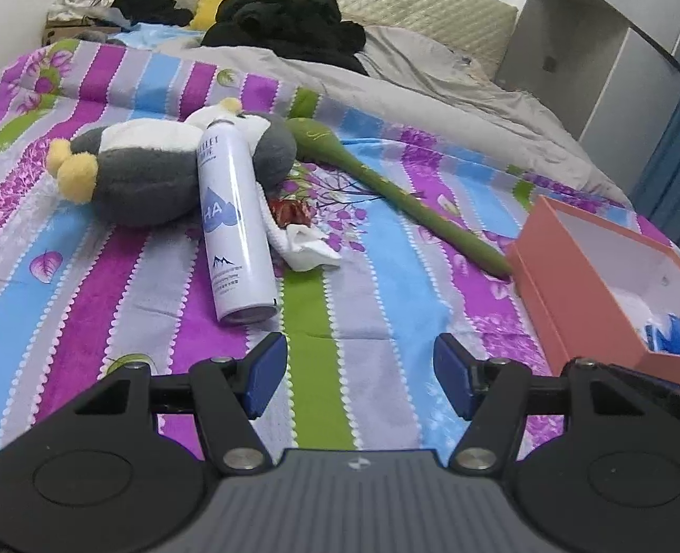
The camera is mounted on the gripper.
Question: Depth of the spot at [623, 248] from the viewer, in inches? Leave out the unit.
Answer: 21.6

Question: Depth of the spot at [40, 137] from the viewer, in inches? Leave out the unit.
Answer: 19.2

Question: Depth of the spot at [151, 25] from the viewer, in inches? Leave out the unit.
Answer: 50.0

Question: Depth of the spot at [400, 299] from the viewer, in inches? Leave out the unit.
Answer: 17.2

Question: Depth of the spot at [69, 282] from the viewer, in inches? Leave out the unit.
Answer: 12.7

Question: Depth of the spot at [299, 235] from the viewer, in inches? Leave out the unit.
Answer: 17.3

